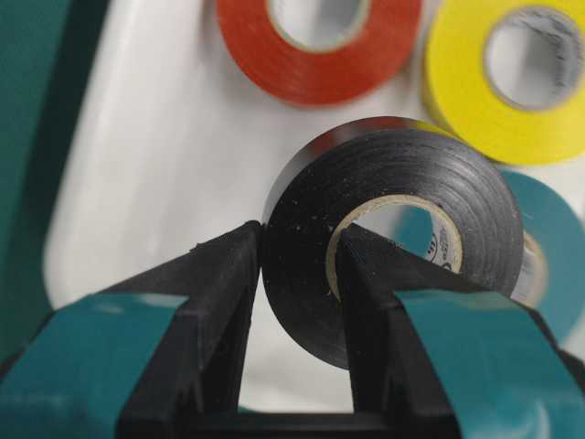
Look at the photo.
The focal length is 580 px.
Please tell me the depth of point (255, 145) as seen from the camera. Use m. 0.232 m
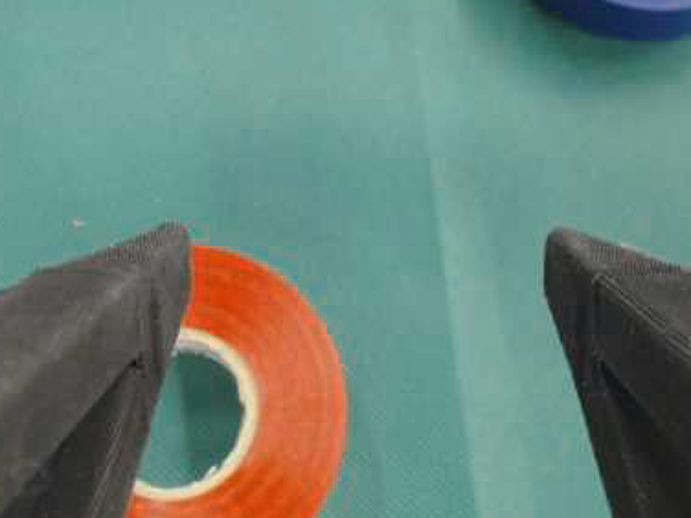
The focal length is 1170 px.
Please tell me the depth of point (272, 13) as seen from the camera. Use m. 0.298 m
